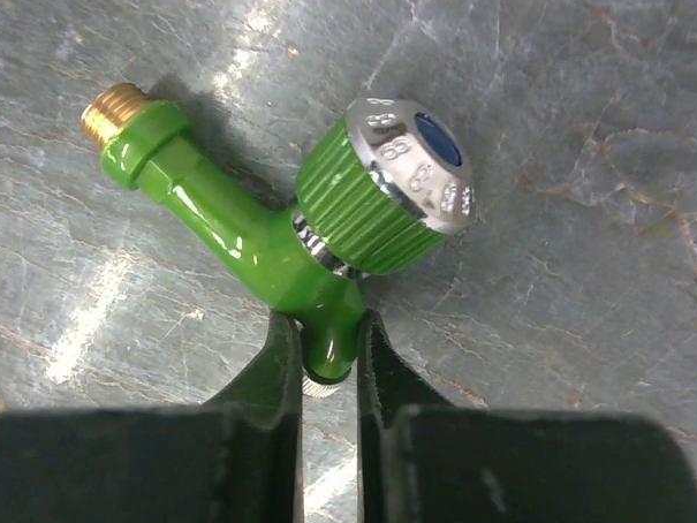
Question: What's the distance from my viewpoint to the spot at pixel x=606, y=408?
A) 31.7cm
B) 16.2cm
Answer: B)

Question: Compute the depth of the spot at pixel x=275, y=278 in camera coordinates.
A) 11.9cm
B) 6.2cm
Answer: A)

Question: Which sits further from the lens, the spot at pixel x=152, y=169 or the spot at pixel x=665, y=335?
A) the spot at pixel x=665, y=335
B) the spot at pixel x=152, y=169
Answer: A)

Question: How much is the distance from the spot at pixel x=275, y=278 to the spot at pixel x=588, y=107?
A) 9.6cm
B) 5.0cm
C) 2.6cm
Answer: A)

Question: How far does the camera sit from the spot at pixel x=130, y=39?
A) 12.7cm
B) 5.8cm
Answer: A)

